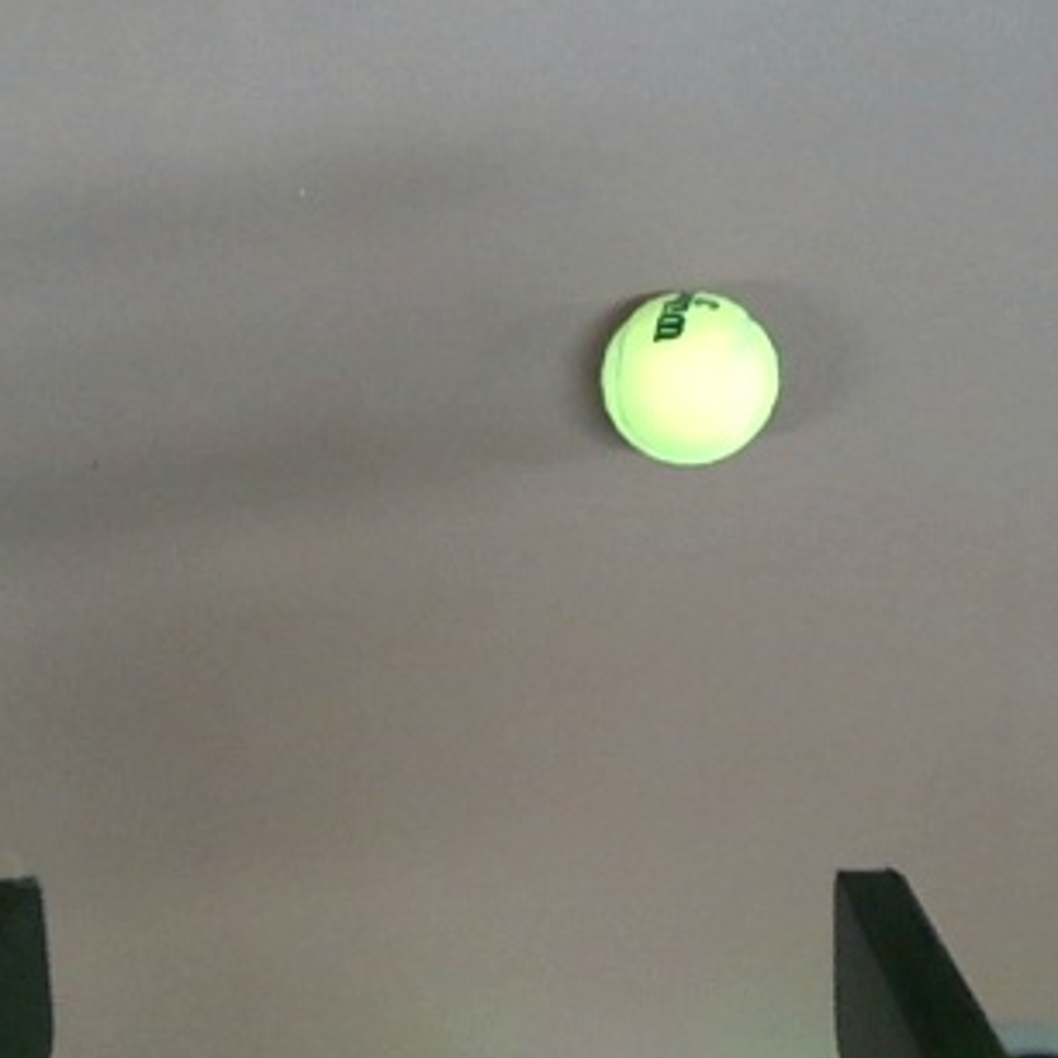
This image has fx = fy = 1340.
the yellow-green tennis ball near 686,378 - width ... 66 mm
